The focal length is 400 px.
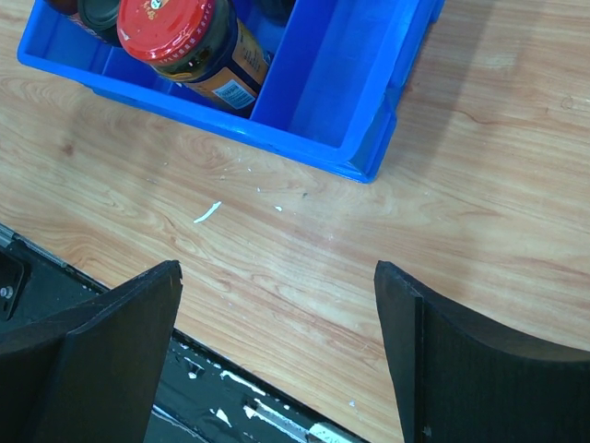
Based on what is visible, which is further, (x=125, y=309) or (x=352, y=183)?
(x=352, y=183)

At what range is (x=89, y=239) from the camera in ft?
1.375

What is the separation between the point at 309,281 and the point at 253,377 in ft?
0.313

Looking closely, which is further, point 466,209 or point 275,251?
point 275,251

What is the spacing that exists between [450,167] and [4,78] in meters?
0.560

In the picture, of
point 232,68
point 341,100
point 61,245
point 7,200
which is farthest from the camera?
point 7,200

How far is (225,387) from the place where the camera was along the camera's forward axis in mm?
341

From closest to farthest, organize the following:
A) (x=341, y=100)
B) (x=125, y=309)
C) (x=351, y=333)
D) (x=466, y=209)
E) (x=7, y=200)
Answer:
(x=125, y=309), (x=466, y=209), (x=351, y=333), (x=341, y=100), (x=7, y=200)

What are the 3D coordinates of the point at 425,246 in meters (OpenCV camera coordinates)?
(0.096, 0.019, 0.291)

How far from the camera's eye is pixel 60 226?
17.26 inches

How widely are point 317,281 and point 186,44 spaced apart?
19.5cm

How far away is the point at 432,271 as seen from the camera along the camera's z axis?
0.943 ft

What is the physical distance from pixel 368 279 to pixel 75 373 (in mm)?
247

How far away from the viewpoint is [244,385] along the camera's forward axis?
334 millimetres

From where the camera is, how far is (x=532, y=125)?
0.897 feet

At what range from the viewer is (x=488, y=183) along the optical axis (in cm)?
28.0

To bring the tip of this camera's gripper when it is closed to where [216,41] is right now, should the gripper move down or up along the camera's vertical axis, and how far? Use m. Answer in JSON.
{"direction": "up", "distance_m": 0.126}

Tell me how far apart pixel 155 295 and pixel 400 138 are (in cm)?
23.8

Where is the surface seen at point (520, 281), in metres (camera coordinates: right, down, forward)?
(0.152, 0.040, 0.266)

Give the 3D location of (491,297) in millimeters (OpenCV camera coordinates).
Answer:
(135, 52, 271)

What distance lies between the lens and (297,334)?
0.321 m

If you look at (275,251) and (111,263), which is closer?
(275,251)

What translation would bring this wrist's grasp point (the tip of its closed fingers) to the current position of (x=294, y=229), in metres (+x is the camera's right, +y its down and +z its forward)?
(0.007, -0.012, 0.183)

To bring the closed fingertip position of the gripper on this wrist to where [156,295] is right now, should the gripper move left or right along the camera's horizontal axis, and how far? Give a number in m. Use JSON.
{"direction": "left", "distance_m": 0.037}

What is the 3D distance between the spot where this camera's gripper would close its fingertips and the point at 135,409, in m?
0.064

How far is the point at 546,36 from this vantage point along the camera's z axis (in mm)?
276

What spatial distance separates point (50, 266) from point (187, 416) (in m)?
0.234
